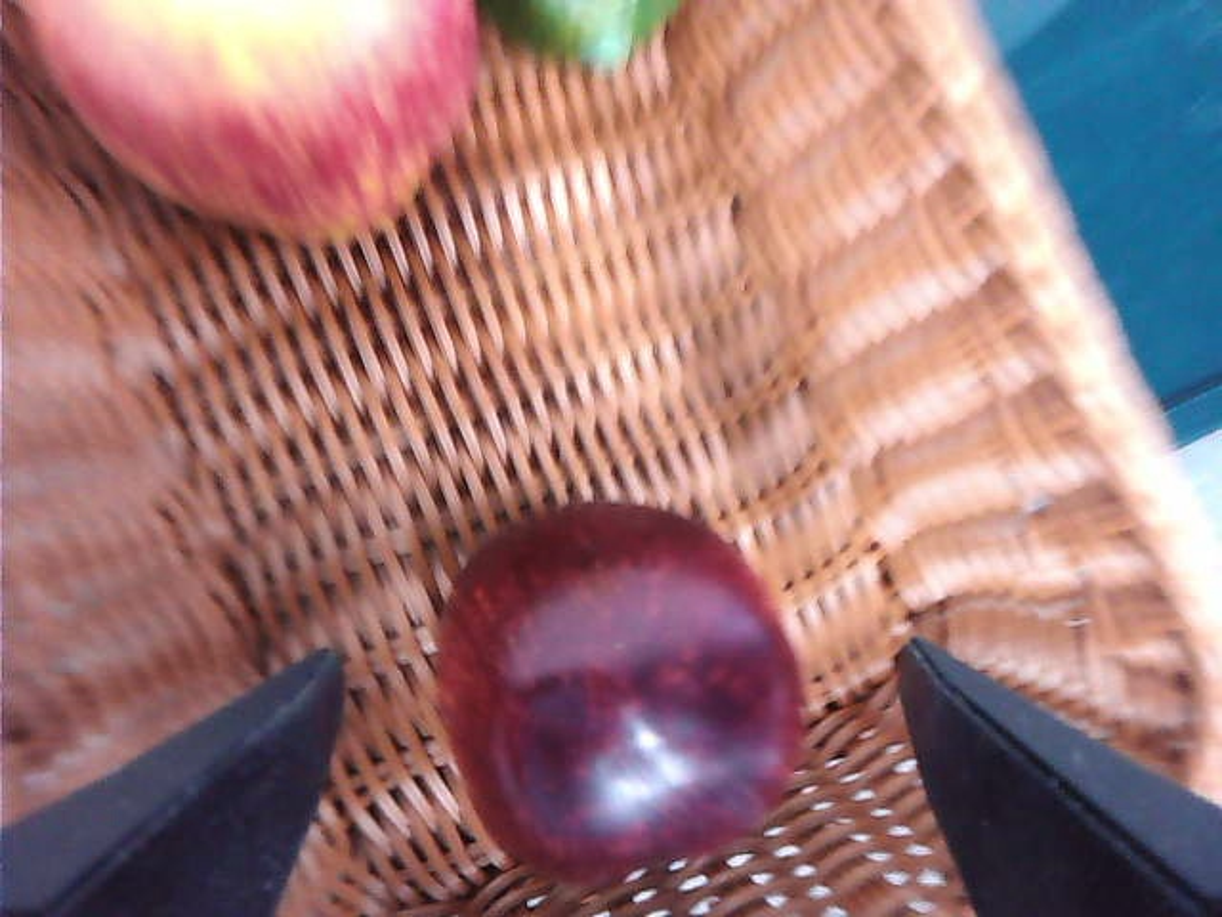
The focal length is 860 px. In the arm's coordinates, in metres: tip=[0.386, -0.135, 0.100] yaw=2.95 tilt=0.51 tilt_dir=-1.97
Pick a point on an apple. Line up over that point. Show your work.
Apple: pixel (281, 115)
Where the gripper would land: (627, 663)
Gap right in the image ≈ -0.052 m
Gap up in the image ≈ 0.083 m
Image right, in the arm's axes = (cos(yaw), sin(yaw)) = (cos(2.95), sin(2.95)) = (-0.982, 0.190)
Image up, in the arm's axes = (-sin(yaw), cos(yaw)) = (-0.190, -0.982)
Move = gap right × image right + gap up × image up = -0.052 × (-0.982, 0.190) + 0.083 × (-0.190, -0.982) = (0.035, -0.091) m
New position = tip + move = (0.386, -0.135) + (0.035, -0.091) = (0.421, -0.226) m
Distance to move = √(0.035² + (-0.091)²) = 0.097 m
Lined up already (within 0.02 m)? 0.097 ≥ 0.02, so no
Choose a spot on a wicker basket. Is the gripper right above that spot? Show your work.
Wicker basket: pixel (757, 281)
Where the gripper would land: (627, 663)
Gap right in the image ≈ 0.037 m
Gap up in the image ≈ 0.081 m
Image right, in the arm's axes = (cos(yaw), sin(yaw)) = (cos(2.95), sin(2.95)) = (-0.982, 0.190)
Image up, in the arm's axes = (-sin(yaw), cos(yaw)) = (-0.190, -0.982)
Move = gap right × image right + gap up × image up = 0.037 × (-0.982, 0.190) + 0.081 × (-0.190, -0.982) = (-0.052, -0.073) m
New position = tip + move = (0.386, -0.135) + (-0.052, -0.073) = (0.334, -0.208) m
Distance to move = √((-0.052)² + (-0.073)²) = 0.090 m
Lined up (within 0.02 m)? 0.090 ≥ 0.02, so no
